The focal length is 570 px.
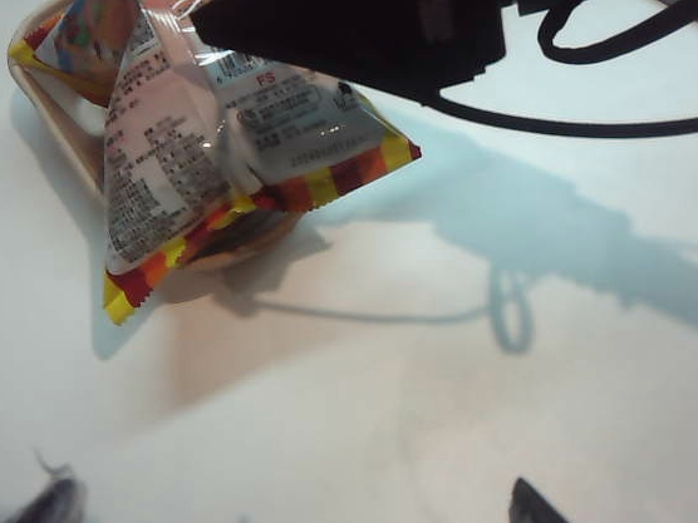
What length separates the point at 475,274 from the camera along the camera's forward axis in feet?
1.042

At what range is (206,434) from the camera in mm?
273

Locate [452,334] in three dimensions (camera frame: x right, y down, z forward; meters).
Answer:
(0.055, 0.039, 0.302)

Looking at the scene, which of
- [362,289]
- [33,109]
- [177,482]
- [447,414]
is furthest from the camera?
[33,109]

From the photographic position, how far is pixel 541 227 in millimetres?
332

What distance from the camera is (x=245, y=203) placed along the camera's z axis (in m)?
0.240

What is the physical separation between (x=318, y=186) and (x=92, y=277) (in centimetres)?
13.9

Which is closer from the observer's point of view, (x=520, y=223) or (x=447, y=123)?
(x=520, y=223)

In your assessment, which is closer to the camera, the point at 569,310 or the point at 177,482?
the point at 177,482

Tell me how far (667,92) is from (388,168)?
23.8 centimetres

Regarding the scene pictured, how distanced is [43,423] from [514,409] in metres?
0.229

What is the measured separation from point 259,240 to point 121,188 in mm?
70

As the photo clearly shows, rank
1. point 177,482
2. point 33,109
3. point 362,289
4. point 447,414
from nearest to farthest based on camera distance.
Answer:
point 177,482 → point 447,414 → point 362,289 → point 33,109

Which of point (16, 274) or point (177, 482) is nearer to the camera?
point (177, 482)

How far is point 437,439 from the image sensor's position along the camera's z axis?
27.9cm

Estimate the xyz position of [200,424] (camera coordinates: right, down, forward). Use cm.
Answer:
(-7.2, 7.9, 27.5)

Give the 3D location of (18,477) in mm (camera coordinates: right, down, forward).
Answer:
(-152, 99, 260)

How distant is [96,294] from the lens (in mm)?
299

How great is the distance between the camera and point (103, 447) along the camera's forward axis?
0.879 feet

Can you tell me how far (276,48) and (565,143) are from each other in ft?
0.789

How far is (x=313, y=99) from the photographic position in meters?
0.239

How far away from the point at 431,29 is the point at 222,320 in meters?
0.193

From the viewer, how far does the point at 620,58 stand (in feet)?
1.282
